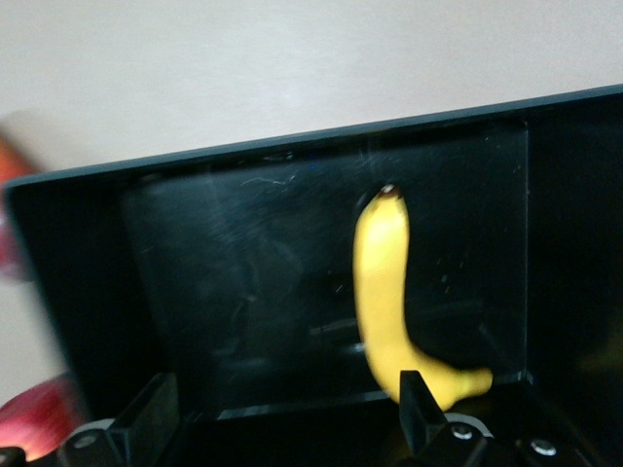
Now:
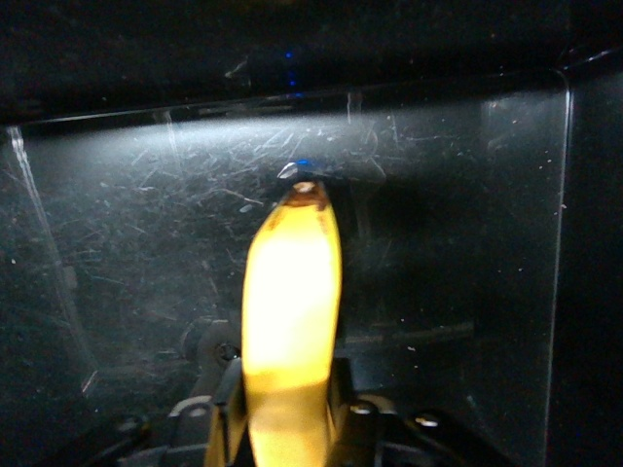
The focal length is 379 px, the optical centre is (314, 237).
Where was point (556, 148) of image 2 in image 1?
[522, 159]
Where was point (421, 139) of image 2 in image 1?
[447, 159]
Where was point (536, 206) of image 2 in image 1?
[513, 192]
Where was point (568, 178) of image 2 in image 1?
[529, 176]
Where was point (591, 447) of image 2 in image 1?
[547, 324]
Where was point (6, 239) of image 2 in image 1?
[218, 224]
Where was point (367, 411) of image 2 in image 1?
on the gripper
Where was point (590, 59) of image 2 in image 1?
[535, 115]
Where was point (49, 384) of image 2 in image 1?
[234, 308]
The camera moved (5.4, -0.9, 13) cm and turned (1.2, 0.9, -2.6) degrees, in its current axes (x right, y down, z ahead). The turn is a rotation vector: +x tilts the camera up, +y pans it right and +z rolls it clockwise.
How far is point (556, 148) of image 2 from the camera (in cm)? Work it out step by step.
Same point in image 1: (522, 159)
Lens distortion: small
Corrected for the turn = (522, 159) rotated by (-1.2, -0.9, 2.6) degrees = (517, 177)
Parallax in x = 517 - 556 = -39 px
Pixels from centre = 517 - 314 = 203 px
Depth = (focal length * move right - pixels from centre * move ahead) / parallax = (379 * 5.4 - 203 * 13) / (-39) = (2046.6 - 2639) / (-39) = -592.4 / (-39) = 15.2 cm
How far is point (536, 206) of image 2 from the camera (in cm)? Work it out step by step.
Same point in image 1: (513, 192)
Lens distortion: small
Corrected for the turn = (513, 192) rotated by (-1.2, -0.9, 2.6) degrees = (507, 209)
Parallax in x = 507 - 536 = -29 px
Pixels from centre = 507 - 314 = 193 px
Depth = (focal length * move right - pixels from centre * move ahead) / parallax = (379 * 5.4 - 193 * 13) / (-29) = (2046.6 - 2509) / (-29) = -462.4 / (-29) = 15.9 cm
